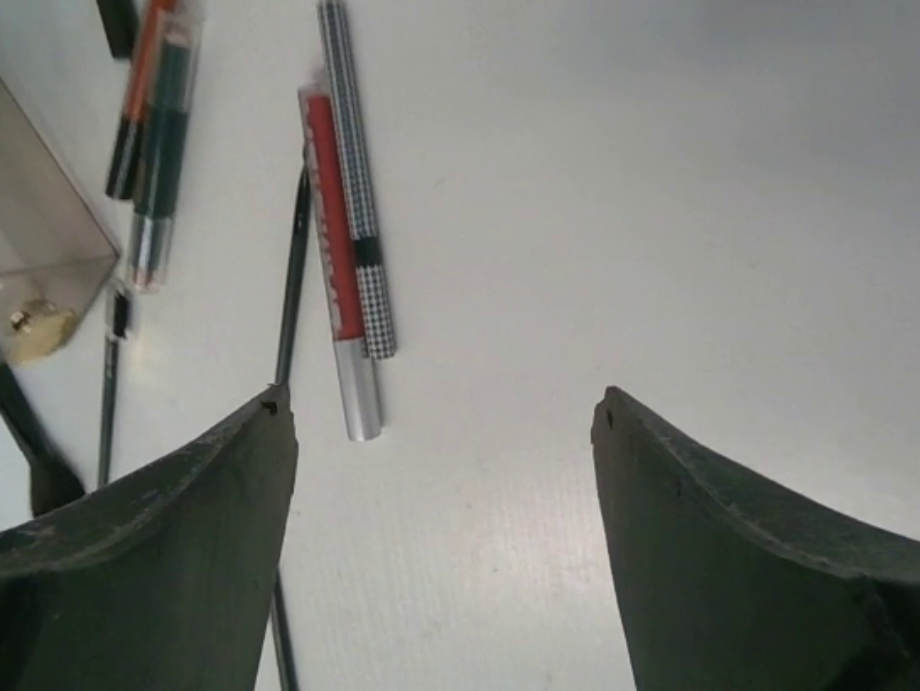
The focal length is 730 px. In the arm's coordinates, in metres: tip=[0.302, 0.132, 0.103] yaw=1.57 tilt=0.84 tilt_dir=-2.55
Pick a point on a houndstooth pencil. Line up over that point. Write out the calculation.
Houndstooth pencil: at (328, 7)
Spot straight below the gripper: (607, 312)
Error right in the picture ≈ -0.106 m
Error up in the picture ≈ 0.099 m
Picture right, in the arm's axes = (cos(yaw), sin(yaw)) = (cos(1.57), sin(1.57)) = (0.001, 1.000)
Picture up, in the arm's axes = (-sin(yaw), cos(yaw)) = (-1.000, 0.001)
Move = error right · picture right + error up · picture up = -0.106 · (0.001, 1.000) + 0.099 · (-1.000, 0.001) = (-0.099, -0.106) m
Target = tip + move = (0.302, 0.132) + (-0.099, -0.106) = (0.203, 0.026) m
Distance to move = √((-0.099)² + (-0.106)²) = 0.145 m
Already lined up (within 0.02 m)? 0.145 ≥ 0.02, so no
